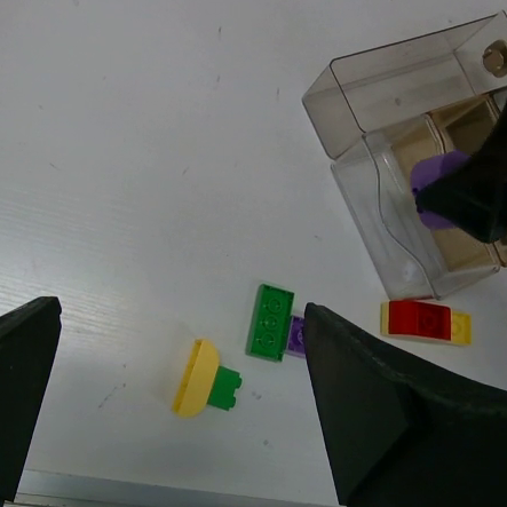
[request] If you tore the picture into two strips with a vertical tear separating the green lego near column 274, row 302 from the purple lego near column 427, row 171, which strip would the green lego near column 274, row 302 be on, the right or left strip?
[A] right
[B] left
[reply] [B]
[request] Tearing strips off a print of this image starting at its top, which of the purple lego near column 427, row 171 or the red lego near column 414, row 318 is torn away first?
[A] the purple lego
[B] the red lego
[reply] [A]
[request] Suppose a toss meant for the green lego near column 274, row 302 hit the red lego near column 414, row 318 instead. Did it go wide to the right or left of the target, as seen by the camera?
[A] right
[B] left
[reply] [A]
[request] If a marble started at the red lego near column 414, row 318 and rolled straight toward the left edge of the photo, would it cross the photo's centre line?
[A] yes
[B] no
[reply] [A]
